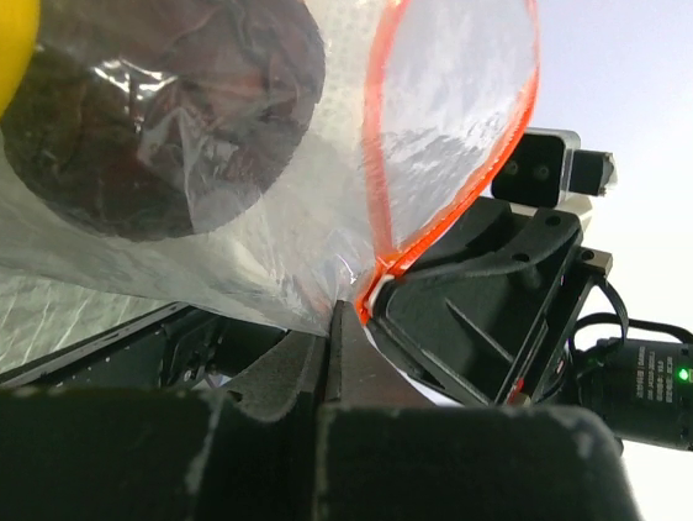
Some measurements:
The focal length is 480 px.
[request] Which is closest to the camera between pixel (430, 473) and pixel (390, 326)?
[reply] pixel (430, 473)
